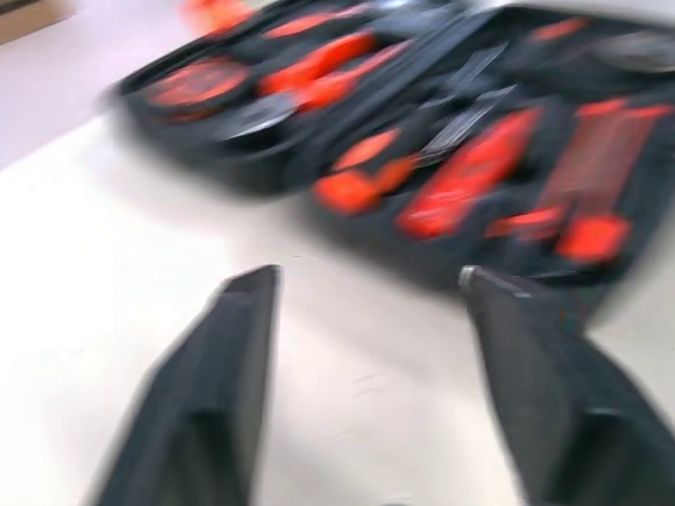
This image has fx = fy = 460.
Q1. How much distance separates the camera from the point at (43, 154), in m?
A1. 0.265 m.

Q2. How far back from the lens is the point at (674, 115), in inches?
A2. 8.5 in.

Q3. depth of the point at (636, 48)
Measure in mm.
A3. 260 mm.

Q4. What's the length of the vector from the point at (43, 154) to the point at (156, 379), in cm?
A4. 25.4 cm.

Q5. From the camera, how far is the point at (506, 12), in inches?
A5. 11.7 in.

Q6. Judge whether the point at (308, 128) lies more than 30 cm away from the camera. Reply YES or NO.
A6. NO.

